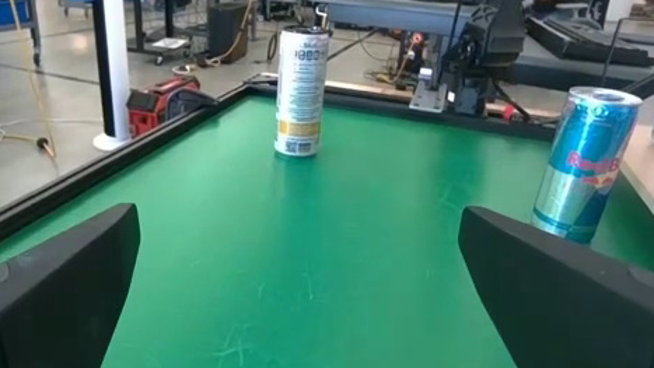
Q1. To hide the blue can at (x=586, y=163), which half of the photo should you cover, the left or right?
A1. right

Q2. Does moving the blue can at (x=586, y=163) leftward, as the camera sees it, eat into the gap between it and the tall white can at (x=300, y=93)?
A2. yes

